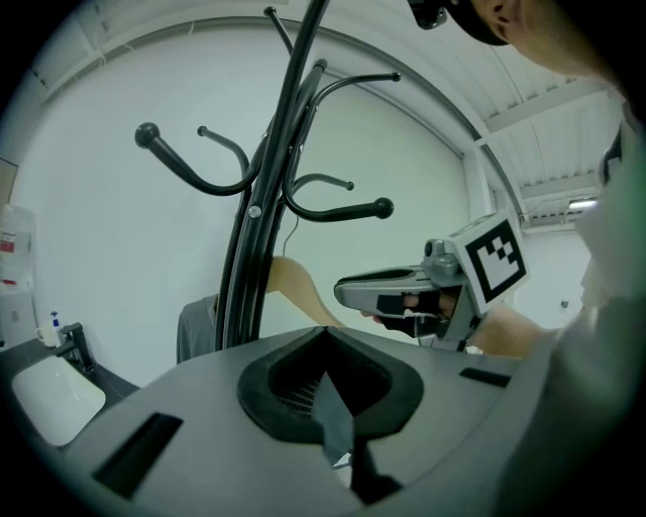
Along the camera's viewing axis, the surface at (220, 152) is 391mm out.
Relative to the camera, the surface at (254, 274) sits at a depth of 140mm.
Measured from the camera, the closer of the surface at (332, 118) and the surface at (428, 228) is the surface at (332, 118).
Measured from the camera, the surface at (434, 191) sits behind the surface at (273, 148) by 782mm.
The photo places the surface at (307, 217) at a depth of 153mm.
